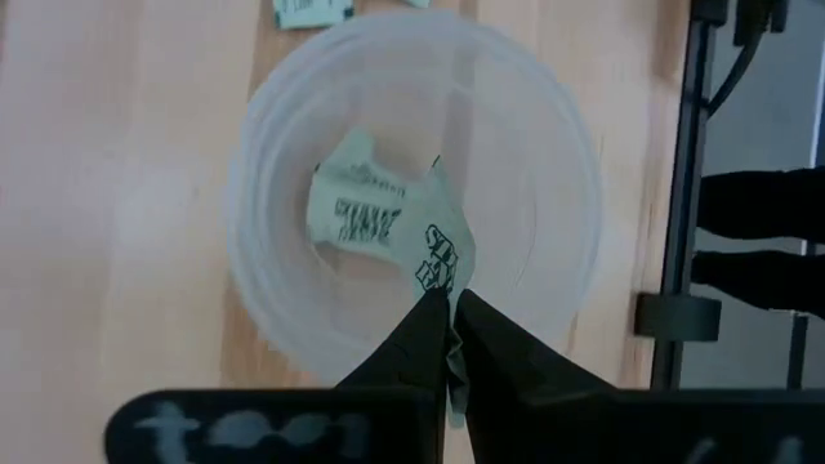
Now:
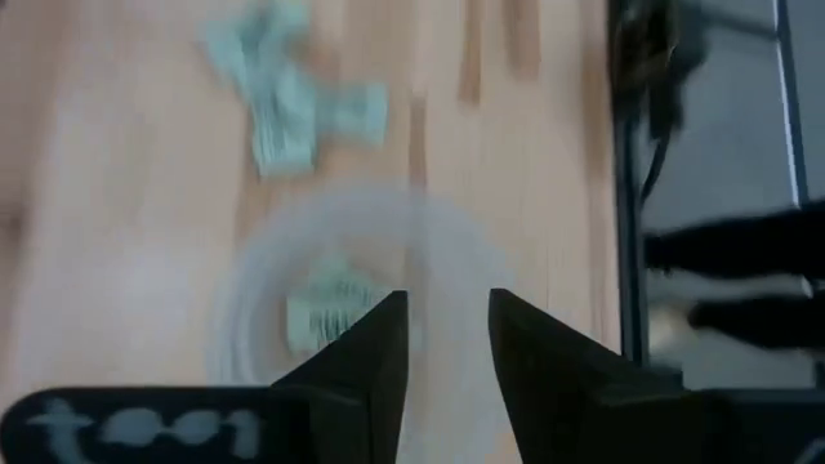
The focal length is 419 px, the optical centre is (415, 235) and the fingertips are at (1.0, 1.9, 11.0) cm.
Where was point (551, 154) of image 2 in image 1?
[616, 51]
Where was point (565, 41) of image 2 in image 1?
out of view
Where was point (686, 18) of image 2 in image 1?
out of view
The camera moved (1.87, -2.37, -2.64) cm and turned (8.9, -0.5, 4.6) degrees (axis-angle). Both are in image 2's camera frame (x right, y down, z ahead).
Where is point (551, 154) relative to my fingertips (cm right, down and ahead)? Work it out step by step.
Match in image 1: (616, 51)
Lens distortion: small
With the camera's turn undone = (616, 51) rotated by (-8.9, 0.5, -4.6) degrees = (597, 109)
Shift in x = 597 − 551 = 46 px
Pixels from centre = 597 − 415 = 182 px
Depth = (focal length × move right − pixels from centre × move ahead) ÷ shift = (419 × 1.87 − 182 × (-2.64)) ÷ 46 = (783.53 − (-480.48)) ÷ 46 = 1264.01 ÷ 46 = 27.5 cm
Right of the camera = (x − centre x) × depth ÷ focal length = (551 − 415) × 27.5 ÷ 419 = 8.9 cm
Down from the camera = (y − centre y) × depth ÷ focal length = (154 − 235) × 27.5 ÷ 419 = -5.3 cm
From the fingertips = (right, down, depth) − fingertips = (8.9, -5.3, 27.5) − (1.0, 1.9, 11.0) = (7.9, -7.2, 16.5) cm
Would the fingertips close on that exact spot? no
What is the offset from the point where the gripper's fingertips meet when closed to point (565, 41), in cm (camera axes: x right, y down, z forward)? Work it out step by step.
Match in image 1: out of view, so can't triangulate
Depth ≈ 29.8 cm
Right of the camera ≈ 10.8 cm
Down from the camera ≈ -13.9 cm
From the fingertips = (right, down, depth) − fingertips = (10.8, -13.9, 29.8) − (1.0, 1.9, 11.0) = (9.8, -15.8, 18.8) cm
Would the fingertips close on that exact spot? no
